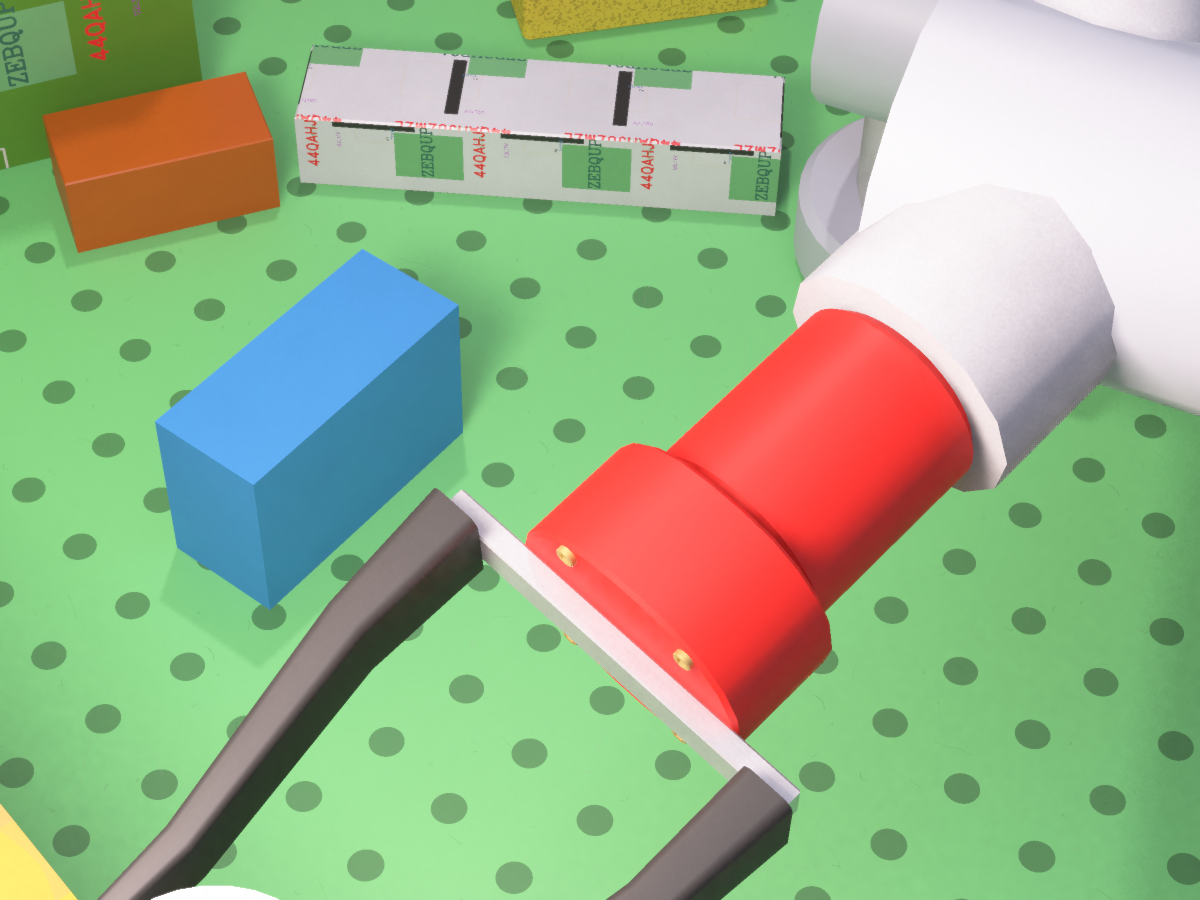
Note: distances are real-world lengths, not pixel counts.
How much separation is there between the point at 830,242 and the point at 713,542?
1.557ft

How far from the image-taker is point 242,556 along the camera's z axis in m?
0.887

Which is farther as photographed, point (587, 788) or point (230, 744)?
point (587, 788)

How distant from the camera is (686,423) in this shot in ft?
3.156

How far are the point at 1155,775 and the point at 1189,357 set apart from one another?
1.100ft

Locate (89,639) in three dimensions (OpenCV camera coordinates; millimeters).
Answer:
(-181, 67, 890)

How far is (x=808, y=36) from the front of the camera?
3.654 feet

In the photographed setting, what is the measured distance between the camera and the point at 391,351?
888mm

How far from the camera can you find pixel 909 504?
54.8cm

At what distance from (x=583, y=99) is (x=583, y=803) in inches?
12.56

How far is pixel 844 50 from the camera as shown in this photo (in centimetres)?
91.3

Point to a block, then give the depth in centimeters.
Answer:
(162,161), 99.7 centimeters

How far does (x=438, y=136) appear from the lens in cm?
101.9

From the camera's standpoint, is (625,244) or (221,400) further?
(625,244)

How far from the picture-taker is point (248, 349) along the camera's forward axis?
2.913 feet

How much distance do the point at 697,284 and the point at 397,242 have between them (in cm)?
12.4

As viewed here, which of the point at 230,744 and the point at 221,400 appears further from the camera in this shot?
the point at 221,400

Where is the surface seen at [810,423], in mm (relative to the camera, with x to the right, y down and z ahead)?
(45, -6, 538)
